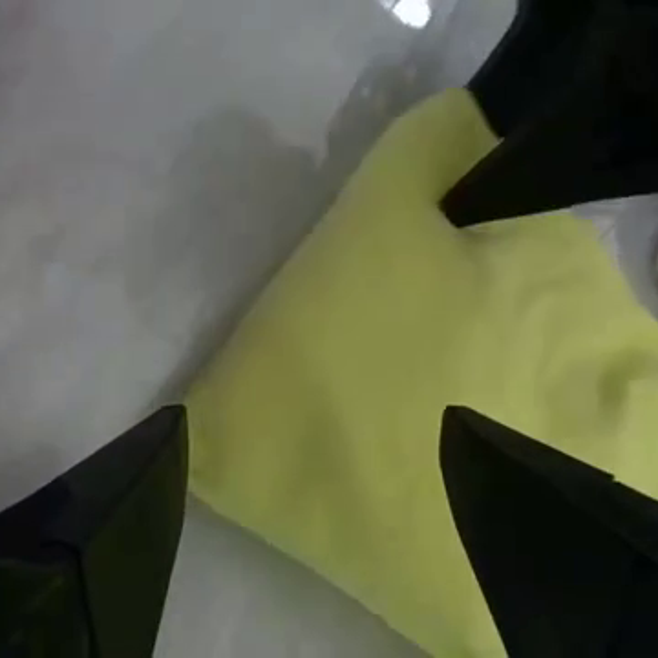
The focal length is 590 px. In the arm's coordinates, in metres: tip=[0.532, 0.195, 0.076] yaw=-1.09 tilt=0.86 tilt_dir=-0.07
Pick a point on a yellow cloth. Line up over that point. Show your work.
Yellow cloth: pixel (419, 317)
Spot straight below the gripper: (212, 468)
Error right in the picture ≈ 0.068 m
Error up in the picture ≈ 0.052 m
Picture right, in the arm's axes = (cos(yaw), sin(yaw)) = (cos(-1.09), sin(-1.09)) = (0.462, -0.887)
Picture up, in the arm's axes = (-sin(yaw), cos(yaw)) = (0.887, 0.462)
Move = error right × picture right + error up × picture up = 0.068 × (0.462, -0.887) + 0.052 × (0.887, 0.462) = (0.078, -0.036) m
New position = tip + move = (0.532, 0.195) + (0.078, -0.036) = (0.610, 0.159) m
Length of the move = √(0.078² + (-0.036)²) = 0.086 m
Lined up to begin with (within 0.02 m)? 0.086 ≥ 0.02, so no
